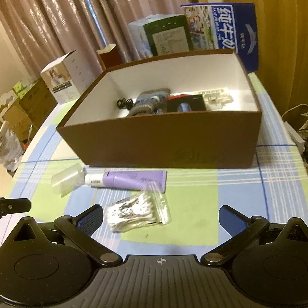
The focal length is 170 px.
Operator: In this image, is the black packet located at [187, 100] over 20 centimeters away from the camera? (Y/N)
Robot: Y
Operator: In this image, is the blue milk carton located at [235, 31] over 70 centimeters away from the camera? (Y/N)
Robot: N
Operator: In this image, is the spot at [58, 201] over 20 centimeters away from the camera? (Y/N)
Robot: Y
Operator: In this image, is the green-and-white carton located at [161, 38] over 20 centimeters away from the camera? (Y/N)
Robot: Y
